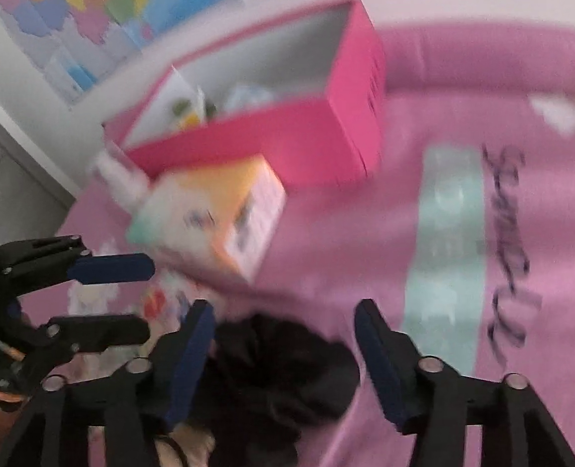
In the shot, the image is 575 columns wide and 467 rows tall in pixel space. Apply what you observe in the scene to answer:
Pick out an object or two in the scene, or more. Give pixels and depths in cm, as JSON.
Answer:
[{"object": "crumpled black cloth", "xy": [277, 380], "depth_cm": 14.4}]

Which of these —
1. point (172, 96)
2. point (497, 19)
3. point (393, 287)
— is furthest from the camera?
point (172, 96)

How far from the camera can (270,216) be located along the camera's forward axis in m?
0.247

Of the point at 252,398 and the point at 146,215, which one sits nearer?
the point at 252,398

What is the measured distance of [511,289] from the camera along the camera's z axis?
13.5 centimetres

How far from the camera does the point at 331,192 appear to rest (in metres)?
0.246

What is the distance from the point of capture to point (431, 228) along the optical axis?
188 mm

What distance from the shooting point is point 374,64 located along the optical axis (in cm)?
24.5

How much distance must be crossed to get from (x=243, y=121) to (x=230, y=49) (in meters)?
0.202

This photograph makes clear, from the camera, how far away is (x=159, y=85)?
35.9 centimetres

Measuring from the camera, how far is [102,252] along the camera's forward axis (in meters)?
0.365

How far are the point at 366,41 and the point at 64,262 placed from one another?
29.3 centimetres

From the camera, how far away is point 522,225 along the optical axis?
0.155 metres

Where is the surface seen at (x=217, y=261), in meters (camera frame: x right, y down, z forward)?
(-0.048, 0.019, 0.208)

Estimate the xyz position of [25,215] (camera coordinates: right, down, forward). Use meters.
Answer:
(-1.260, -0.077, 1.079)

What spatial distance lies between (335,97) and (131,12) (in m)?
0.428

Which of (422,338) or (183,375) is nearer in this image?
(183,375)

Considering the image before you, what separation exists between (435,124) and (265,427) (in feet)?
0.851
